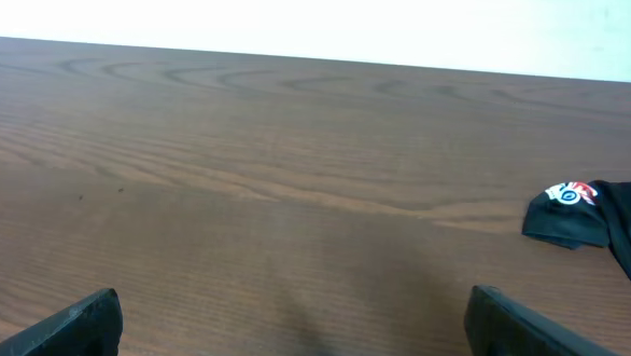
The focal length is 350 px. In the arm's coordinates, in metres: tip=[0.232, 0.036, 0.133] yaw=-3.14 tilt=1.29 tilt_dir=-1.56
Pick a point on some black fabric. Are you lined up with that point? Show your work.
Black fabric: at (582, 213)
Where the gripper would land if lowered vertically: below the image
Offset right in the image ≈ 0.239 m
Offset up in the image ≈ 0.161 m
Image right, in the arm's axes = (cos(yaw), sin(yaw)) = (cos(-3.14), sin(-3.14)) = (-1.000, -0.002)
Image up, in the arm's axes = (-sin(yaw), cos(yaw)) = (0.002, -1.000)
Move = offset right · image right + offset up · image up = 0.239 · (-1.000, -0.002) + 0.161 · (0.002, -1.000) = (-0.239, -0.161) m
Goal = tip + move = (0.232, 0.036) + (-0.239, -0.161) = (-0.007, -0.125) m
Distance to move = √((-0.239)² + (-0.161)²) = 0.288 m
Lined up (within 0.02 m)? 0.288 ≥ 0.02, so no
